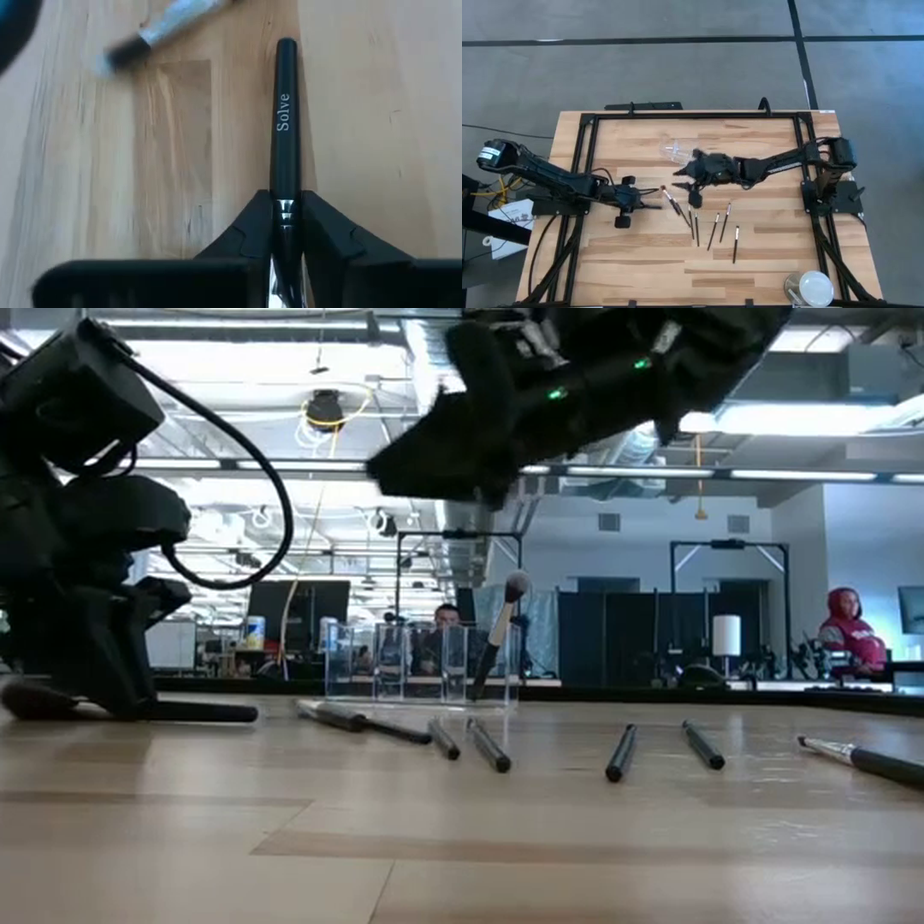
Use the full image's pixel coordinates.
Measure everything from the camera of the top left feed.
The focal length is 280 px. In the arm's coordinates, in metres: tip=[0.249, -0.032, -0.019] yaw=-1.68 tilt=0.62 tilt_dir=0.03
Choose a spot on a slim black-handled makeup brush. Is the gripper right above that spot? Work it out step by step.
Slim black-handled makeup brush: at (284, 128)
Spot straight below the gripper: (287, 205)
Gap right in the image ≈ 0.000 m
Gap up in the image ≈ 0.026 m
Image right, in the arm's axes = (cos(yaw), sin(yaw)) = (cos(-1.68), sin(-1.68)) = (-0.109, -0.994)
Image up, in the arm's axes = (-sin(yaw), cos(yaw)) = (0.994, -0.109)
Move = gap right × image right + gap up × image up = 0.000 × (-0.109, -0.994) + 0.026 × (0.994, -0.109) = (0.026, -0.003) m
Target = tip + move = (0.249, -0.032) + (0.026, -0.003) = (0.275, -0.035) m
Distance to move = √(0.026² + (-0.003)²) = 0.026 m
Lined up (within 0.02 m)? 0.026 ≥ 0.02, so no
